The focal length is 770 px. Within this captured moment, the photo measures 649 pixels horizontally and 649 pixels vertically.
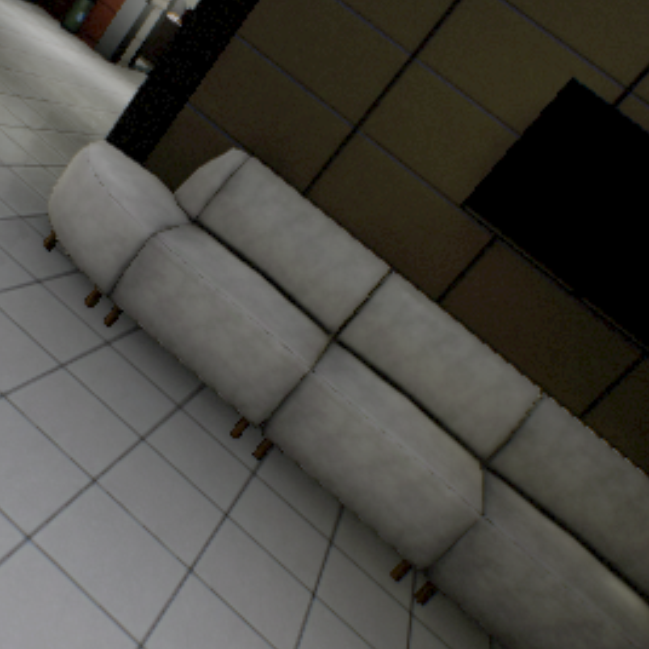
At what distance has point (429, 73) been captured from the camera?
441 cm

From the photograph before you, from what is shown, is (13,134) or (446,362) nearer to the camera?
(446,362)

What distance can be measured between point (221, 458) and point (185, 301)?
0.81m

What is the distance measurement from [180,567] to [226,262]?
69.5 inches

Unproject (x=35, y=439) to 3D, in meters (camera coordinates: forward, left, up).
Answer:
(2.90, 1.13, -0.44)

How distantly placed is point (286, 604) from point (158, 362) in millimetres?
1509

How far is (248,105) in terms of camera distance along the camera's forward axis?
15.0 feet

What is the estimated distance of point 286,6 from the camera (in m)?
4.45

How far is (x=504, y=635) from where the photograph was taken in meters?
4.03

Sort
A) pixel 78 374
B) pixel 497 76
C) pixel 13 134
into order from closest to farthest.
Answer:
pixel 78 374, pixel 497 76, pixel 13 134

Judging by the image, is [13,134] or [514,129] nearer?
[514,129]

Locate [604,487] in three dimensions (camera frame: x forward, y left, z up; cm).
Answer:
(450, -145, -85)

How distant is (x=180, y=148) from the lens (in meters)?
4.70

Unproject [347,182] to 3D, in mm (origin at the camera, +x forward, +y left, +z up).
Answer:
(4592, -107, 847)

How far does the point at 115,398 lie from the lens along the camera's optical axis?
11.7ft

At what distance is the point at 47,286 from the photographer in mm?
3950

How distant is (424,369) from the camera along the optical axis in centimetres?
447

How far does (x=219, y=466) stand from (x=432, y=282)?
5.59ft

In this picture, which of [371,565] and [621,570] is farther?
[621,570]

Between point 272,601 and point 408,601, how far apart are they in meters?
1.06

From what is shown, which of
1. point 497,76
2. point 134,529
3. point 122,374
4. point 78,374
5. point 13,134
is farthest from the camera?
point 13,134

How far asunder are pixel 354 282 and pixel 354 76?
119 cm

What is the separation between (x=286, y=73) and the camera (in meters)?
4.52
